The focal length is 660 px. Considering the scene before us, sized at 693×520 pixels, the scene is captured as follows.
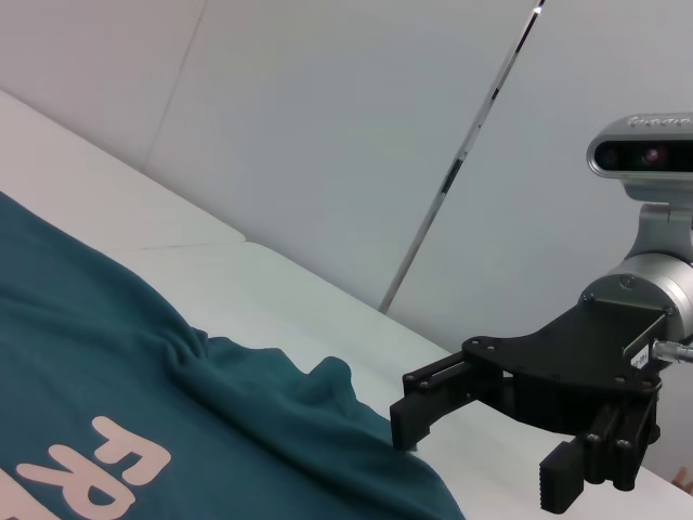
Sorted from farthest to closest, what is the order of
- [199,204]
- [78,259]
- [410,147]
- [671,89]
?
[199,204] > [410,147] > [671,89] > [78,259]

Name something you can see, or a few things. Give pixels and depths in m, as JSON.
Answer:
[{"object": "shirt", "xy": [109, 369], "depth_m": 0.404}]

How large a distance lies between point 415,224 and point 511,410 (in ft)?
1.538

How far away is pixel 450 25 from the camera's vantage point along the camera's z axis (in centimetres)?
73.0

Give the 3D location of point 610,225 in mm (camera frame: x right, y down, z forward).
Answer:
(282, -41, 693)

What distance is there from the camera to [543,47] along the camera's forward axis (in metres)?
0.693

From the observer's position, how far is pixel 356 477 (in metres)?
0.401

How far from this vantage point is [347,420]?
1.416ft

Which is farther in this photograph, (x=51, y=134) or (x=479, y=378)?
(x=51, y=134)

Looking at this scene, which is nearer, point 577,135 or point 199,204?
point 577,135

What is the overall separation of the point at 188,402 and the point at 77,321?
0.312 feet

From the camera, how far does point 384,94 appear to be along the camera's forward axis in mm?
767

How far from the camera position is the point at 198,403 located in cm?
41.5

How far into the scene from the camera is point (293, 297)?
0.697 metres

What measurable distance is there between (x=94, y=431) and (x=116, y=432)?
12 mm

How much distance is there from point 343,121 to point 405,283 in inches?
8.15

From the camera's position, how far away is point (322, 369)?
480 millimetres

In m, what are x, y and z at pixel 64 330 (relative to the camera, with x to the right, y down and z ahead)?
(-0.174, 0.042, 0.421)
